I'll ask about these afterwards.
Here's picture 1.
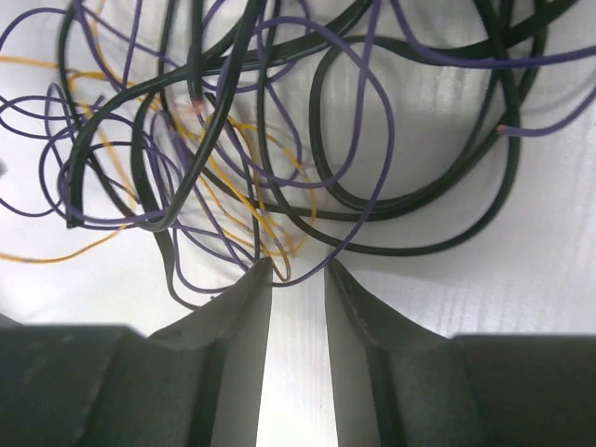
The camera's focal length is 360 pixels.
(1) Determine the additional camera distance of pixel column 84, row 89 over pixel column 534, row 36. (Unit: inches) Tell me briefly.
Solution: 3.6 inches behind.
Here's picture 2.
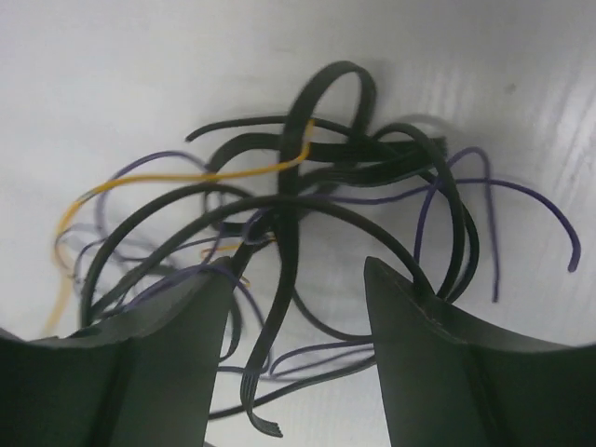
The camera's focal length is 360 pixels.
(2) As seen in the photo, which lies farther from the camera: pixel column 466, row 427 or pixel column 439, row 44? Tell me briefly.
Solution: Pixel column 439, row 44 is farther.
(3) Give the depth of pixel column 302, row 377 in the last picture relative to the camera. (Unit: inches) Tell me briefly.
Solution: It's about 8.0 inches away.
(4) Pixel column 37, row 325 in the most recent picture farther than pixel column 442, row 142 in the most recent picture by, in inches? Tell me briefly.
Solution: Roughly 7.1 inches.
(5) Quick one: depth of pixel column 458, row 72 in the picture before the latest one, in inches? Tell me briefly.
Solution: About 4.4 inches from the camera.
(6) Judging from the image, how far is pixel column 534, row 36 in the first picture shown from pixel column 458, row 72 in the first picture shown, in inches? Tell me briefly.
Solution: Looks like 0.8 inches.
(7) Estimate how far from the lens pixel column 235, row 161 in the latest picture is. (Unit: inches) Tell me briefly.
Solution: 6.9 inches.
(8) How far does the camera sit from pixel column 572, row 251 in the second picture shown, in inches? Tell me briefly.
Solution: Approximately 5.2 inches.
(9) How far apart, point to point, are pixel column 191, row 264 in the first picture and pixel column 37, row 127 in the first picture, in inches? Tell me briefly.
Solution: approx 5.2 inches
